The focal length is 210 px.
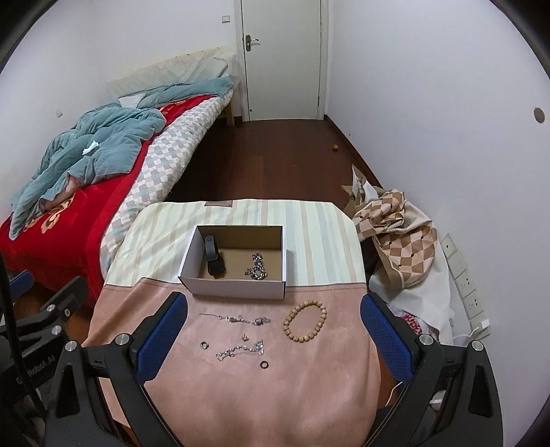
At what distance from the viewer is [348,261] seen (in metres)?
0.423

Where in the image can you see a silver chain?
(256, 267)

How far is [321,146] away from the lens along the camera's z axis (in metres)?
1.728

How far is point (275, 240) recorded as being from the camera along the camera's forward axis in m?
0.430

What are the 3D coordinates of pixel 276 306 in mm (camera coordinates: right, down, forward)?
(6, 131, 368)

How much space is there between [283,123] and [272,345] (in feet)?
7.447

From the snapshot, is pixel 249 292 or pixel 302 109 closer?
pixel 249 292

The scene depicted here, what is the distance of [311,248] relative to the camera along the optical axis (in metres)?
0.451

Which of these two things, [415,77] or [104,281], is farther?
[415,77]

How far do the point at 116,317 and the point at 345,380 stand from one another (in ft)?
1.462

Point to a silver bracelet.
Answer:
(241, 350)

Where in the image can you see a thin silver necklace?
(237, 320)

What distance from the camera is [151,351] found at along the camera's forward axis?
6.4 cm

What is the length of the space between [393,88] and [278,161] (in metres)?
0.990

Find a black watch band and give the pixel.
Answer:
(214, 256)

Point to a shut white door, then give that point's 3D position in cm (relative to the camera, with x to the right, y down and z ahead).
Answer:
(282,58), at (9.2, -179.3, 163.0)

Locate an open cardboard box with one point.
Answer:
(237, 288)

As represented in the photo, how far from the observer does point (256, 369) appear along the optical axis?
0.292 m

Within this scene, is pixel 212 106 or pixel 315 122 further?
pixel 315 122

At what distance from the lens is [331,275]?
0.406 metres

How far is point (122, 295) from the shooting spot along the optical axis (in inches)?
14.51

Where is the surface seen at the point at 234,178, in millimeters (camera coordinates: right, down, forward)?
(-266, -380, 1417)

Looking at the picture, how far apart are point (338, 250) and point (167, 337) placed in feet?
1.339
